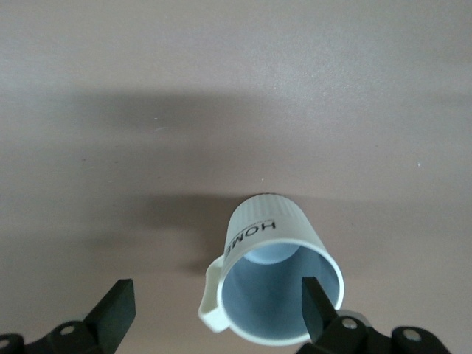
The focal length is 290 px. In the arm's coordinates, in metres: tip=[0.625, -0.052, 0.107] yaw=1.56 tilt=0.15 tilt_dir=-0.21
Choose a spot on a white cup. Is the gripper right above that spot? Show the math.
White cup: at (253, 302)
Where the gripper would land: (222, 256)
Gap right in the picture ~ 0.022 m
Gap up in the picture ~ -0.054 m
Picture right, in the arm's axes = (cos(yaw), sin(yaw)) = (cos(1.56), sin(1.56)) = (0.011, 1.000)
Picture up, in the arm's axes = (-sin(yaw), cos(yaw)) = (-1.000, 0.011)
Move = gap right * picture right + gap up * picture up = 0.022 * (0.011, 1.000) + (-0.054) * (-1.000, 0.011) = (0.054, 0.021) m
New position = tip + move = (0.625, -0.052) + (0.054, 0.021) = (0.679, -0.031) m
Distance to move = sqrt(0.054**2 + 0.021**2) = 0.058 m
Lined up (within 0.02 m)? 0.058 >= 0.02, so no
